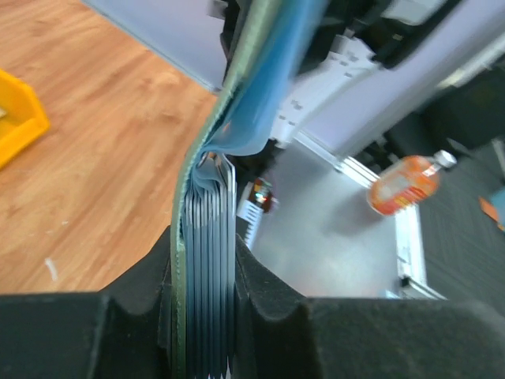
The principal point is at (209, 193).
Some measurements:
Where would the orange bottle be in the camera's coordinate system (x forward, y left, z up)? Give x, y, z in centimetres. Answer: (79.2, -46.1, 2.2)
